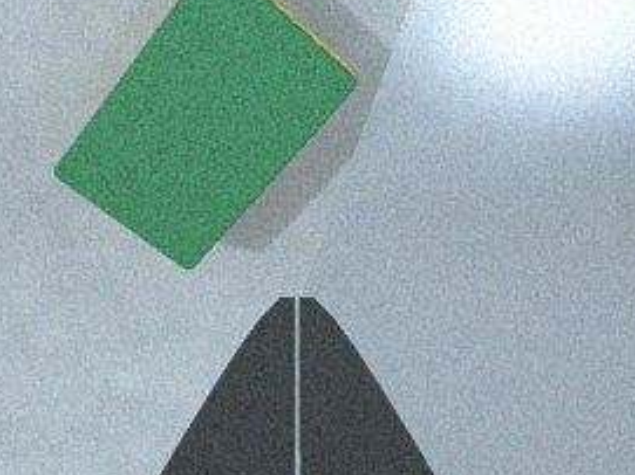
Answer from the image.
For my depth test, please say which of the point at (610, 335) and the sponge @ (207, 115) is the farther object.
the point at (610, 335)
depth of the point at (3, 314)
307mm
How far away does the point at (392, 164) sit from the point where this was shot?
283mm
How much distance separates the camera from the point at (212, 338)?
318mm
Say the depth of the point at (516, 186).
290mm
